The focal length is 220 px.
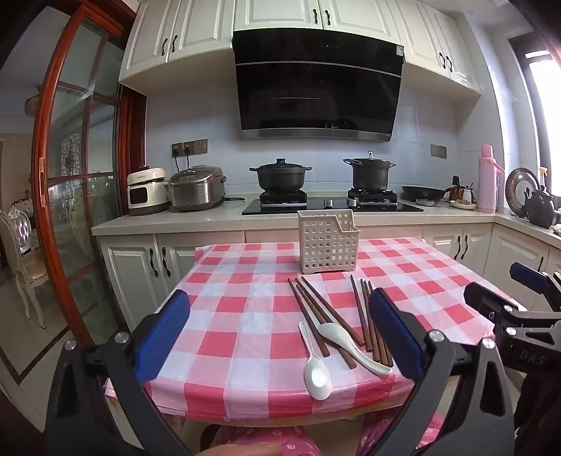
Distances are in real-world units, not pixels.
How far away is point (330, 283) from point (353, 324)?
151 millimetres

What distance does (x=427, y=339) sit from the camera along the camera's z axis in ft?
0.205

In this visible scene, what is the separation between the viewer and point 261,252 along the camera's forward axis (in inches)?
27.77

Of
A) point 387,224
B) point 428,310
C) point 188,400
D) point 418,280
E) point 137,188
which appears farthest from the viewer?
point 137,188

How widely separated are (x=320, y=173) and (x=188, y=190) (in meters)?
0.788

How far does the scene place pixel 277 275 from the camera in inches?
21.04

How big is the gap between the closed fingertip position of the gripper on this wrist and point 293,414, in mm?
218

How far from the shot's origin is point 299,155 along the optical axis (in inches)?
49.93

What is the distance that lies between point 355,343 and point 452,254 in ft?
3.028

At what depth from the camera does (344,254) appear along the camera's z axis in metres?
0.517

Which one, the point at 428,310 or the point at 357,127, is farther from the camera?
the point at 357,127

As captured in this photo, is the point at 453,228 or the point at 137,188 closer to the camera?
the point at 453,228

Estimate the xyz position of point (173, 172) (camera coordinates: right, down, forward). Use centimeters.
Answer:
(-70.9, -38.7, 128.2)

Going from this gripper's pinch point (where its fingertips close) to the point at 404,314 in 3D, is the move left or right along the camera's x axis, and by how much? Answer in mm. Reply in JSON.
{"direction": "right", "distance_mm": 57}

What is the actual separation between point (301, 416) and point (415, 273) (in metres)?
0.446

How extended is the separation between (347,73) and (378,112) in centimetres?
29.7

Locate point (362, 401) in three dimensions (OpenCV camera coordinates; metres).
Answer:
(0.112, 0.232, 0.209)

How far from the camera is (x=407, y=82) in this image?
3.413 feet

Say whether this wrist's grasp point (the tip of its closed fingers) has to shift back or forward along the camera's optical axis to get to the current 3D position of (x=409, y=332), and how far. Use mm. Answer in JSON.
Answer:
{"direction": "back", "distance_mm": 60}

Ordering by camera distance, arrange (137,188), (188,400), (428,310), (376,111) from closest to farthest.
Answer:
(188,400) → (428,310) → (137,188) → (376,111)

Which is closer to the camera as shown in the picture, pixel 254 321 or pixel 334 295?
pixel 254 321

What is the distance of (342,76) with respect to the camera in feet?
2.905

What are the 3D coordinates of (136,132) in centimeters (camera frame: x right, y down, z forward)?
(-98.7, -68.1, 114.5)

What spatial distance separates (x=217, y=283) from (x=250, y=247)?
26.1 cm

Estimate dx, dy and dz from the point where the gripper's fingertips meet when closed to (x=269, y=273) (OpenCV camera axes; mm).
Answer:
(-27, 73, 416)

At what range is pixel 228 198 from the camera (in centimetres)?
124.0

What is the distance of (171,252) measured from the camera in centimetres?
80.6
